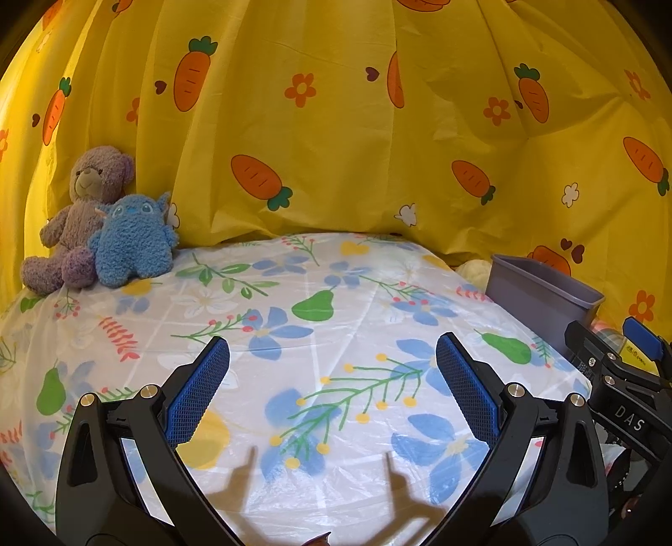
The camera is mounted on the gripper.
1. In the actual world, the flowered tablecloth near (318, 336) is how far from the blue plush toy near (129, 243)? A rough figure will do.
38 cm
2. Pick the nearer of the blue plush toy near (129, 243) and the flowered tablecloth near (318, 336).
the flowered tablecloth
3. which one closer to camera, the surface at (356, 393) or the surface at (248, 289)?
the surface at (356, 393)
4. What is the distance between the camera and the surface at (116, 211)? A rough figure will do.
38 cm
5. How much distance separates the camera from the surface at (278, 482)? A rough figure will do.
14 cm
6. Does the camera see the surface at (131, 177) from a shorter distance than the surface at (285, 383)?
nope
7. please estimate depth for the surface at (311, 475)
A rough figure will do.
15 cm
